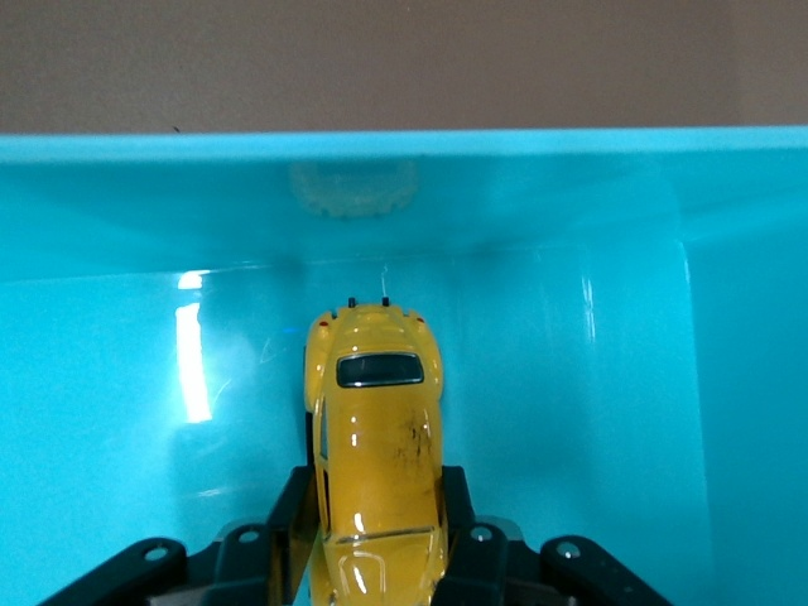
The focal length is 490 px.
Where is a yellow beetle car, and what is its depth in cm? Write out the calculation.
Pixel: (374, 371)
Edge pixels: (311, 454), (441, 450)
Size in pixels = √((441 − 311)² + (454 − 450)²) = 130 px
Physical size ≈ 3.8 cm
Distance = focal length × physical size / size in pixels = 490 × 3.8 / 130 = 14.3 cm
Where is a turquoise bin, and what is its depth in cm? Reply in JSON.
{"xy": [607, 280], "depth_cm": 19.7}
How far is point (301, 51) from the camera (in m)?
0.171
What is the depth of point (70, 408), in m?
0.156
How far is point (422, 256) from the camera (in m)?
0.181
